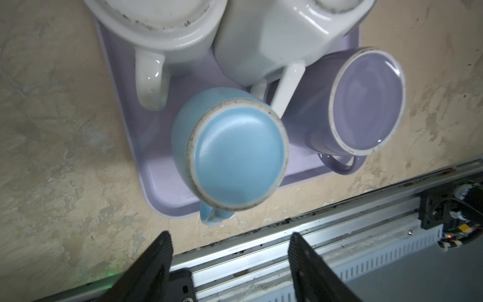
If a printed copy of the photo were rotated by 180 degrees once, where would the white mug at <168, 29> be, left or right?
right
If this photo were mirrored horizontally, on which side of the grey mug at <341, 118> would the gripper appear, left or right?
right
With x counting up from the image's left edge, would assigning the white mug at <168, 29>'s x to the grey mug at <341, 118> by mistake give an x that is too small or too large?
too small
